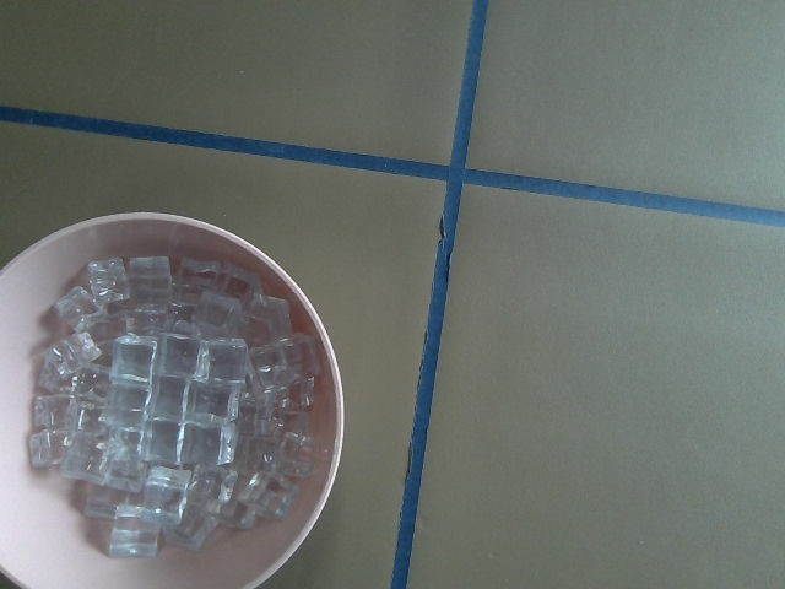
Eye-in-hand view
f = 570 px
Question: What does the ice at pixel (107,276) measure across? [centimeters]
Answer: 2.1 cm

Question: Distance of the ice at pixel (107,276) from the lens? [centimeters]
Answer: 32.4 cm

